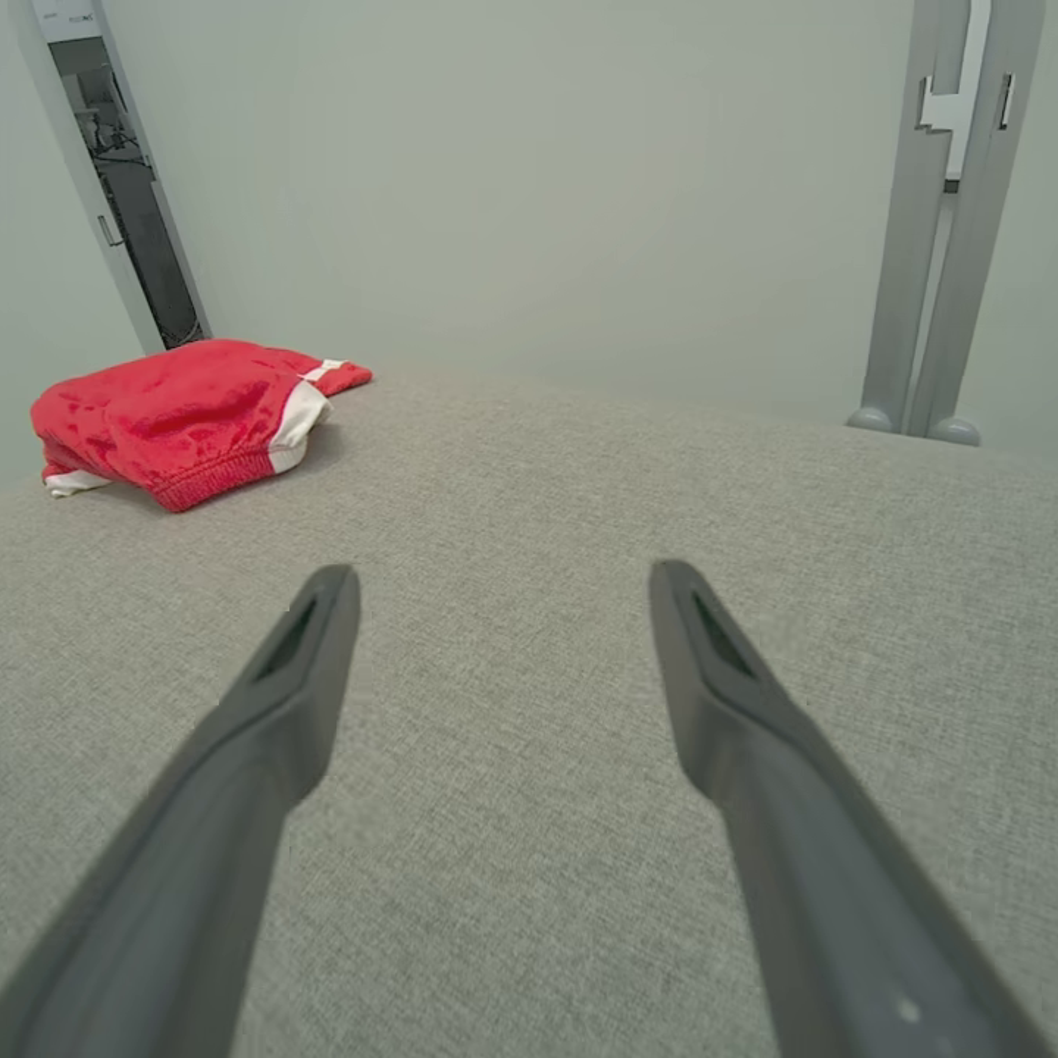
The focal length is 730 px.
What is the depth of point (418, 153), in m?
0.799
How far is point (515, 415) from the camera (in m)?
0.440
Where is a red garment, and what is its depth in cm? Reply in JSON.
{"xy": [187, 420], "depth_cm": 40.8}
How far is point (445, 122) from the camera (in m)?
0.760
